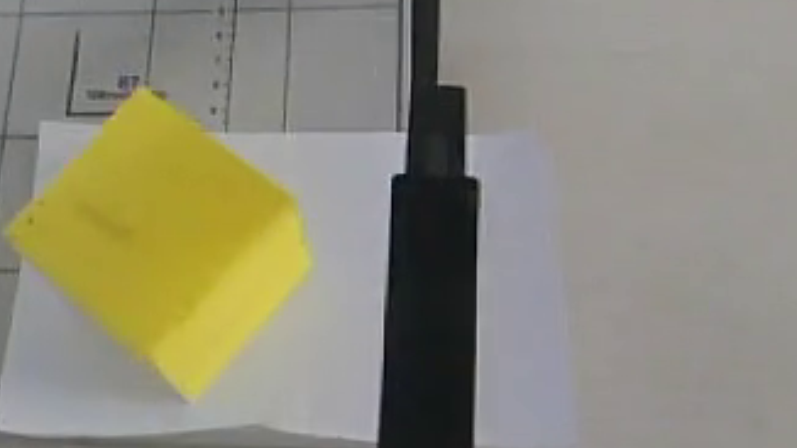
If the camera pans right, does the yellow cube at pixel (160, 228) leave the frame later or earlier than whatever is at the centre right now?
earlier
Would the yellow cube at pixel (160, 228) be in the half of this photo touching the neighbouring image if the neighbour went on the left?
yes
